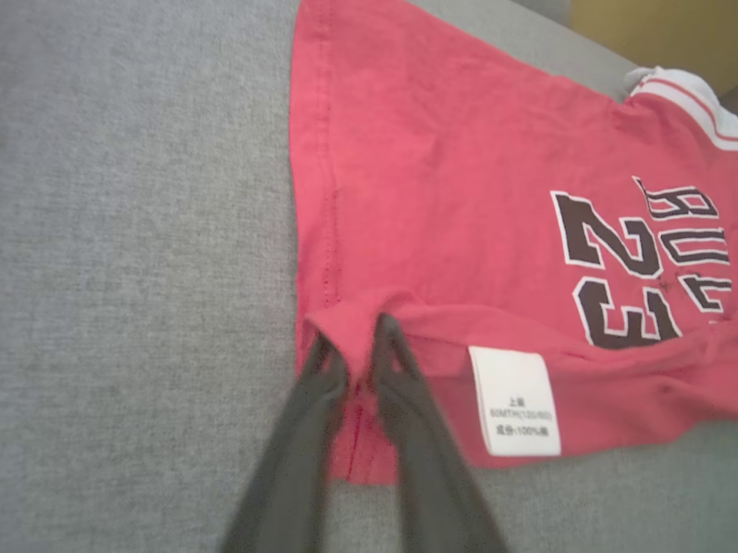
I want to know how far the spot at <727, 170> is from the camera. (in mm)
Answer: 297 mm
Which sits closer to the camera, the spot at <713, 529> or the spot at <561, 358>, in this frame?
Answer: the spot at <561, 358>
What's the camera's distance to the spot at <692, 502> (mm)?
Answer: 192 mm
Estimate the extra distance from the camera to the spot at <177, 274> compared with the spot at <131, 456>. (in mm)
Answer: 20 mm
How distant is the spot at <692, 502> from the spot at <636, 351> (mm)?
Answer: 112 mm
Estimate the camera's range to the spot at <636, 351>. (in mm)
Answer: 161 mm
